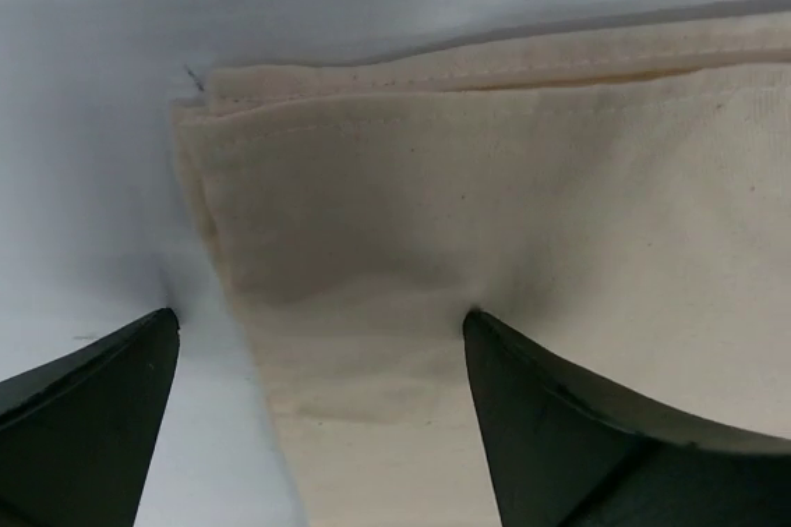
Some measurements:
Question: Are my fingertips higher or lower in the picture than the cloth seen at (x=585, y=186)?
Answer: lower

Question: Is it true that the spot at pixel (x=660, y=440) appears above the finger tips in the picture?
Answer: no

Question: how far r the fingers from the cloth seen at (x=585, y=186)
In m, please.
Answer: 0.073

